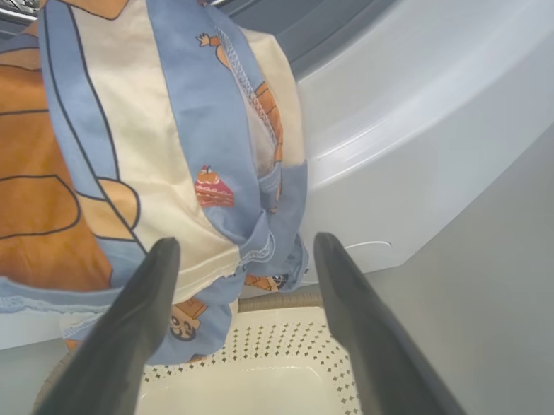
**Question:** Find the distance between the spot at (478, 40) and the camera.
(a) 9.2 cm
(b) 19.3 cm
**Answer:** b

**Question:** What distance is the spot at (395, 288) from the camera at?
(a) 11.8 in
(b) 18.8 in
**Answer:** b

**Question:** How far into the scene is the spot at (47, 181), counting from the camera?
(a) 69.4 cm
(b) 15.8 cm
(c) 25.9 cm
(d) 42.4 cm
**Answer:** b

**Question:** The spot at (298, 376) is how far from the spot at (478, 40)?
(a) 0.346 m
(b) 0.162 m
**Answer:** a

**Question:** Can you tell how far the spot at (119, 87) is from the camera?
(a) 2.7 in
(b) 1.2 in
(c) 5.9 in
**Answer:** c

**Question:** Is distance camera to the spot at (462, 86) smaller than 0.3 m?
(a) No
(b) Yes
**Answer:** b

